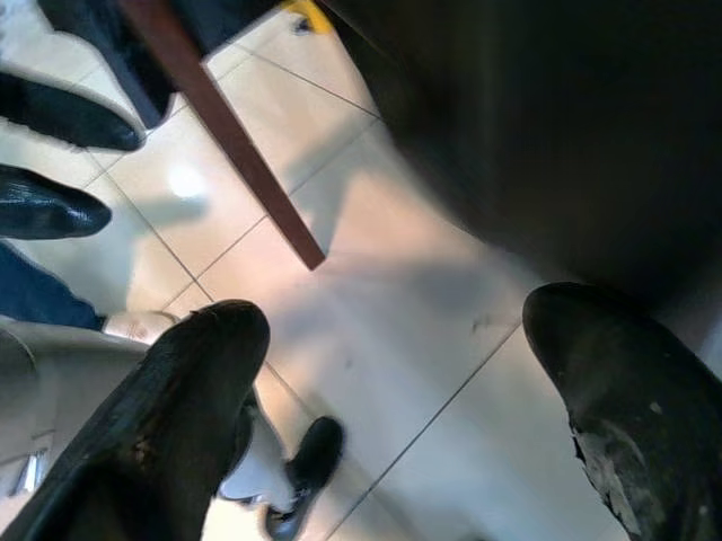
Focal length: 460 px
[request] Estimate how far from the lens the point at 622,423 is. Reply in plain English.
[reply] 69mm or so.
[request] Estimate how far from the lens the point at 339,237 is. Reply in plain English.
[reply] 923mm from the camera.
[request] ok so the point at 253,246 and the point at 460,514, which one is further away from the camera in this shot
Reply in plain English.
[reply] My answer is the point at 253,246.
[request] Depth to the point at 124,38, please. Reply in plain English.
[reply] Depth: 469mm.
[request] For this image, determine the depth of the point at 54,390. Reply in plain English.
[reply] 250mm from the camera.
